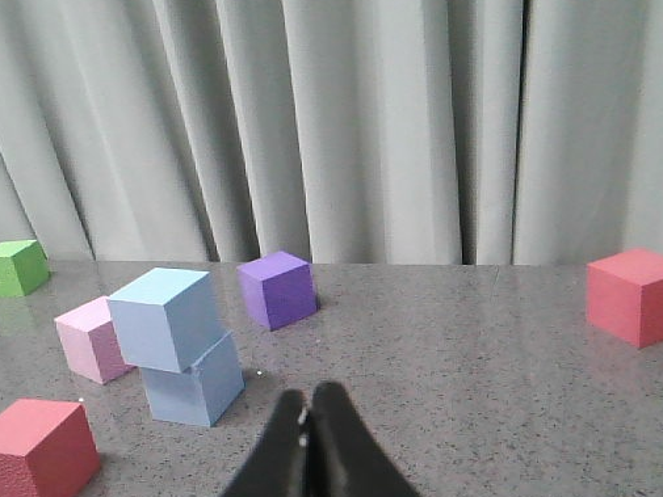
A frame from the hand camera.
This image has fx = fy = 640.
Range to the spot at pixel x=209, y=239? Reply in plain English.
The distance between the camera and the spot at pixel x=209, y=239 comes out to 927 mm.
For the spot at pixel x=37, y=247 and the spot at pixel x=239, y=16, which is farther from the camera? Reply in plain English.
For the spot at pixel x=37, y=247 versus the spot at pixel x=239, y=16, the deeper object is the spot at pixel x=37, y=247.
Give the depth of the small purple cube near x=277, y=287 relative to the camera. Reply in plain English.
The small purple cube near x=277, y=287 has a depth from the camera of 673 mm.
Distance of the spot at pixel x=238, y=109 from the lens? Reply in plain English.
The distance between the camera and the spot at pixel x=238, y=109 comes out to 804 mm.
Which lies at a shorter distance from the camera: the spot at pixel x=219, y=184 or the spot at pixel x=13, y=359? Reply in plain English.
Checking the spot at pixel x=219, y=184 against the spot at pixel x=13, y=359, the one with less depth is the spot at pixel x=13, y=359.
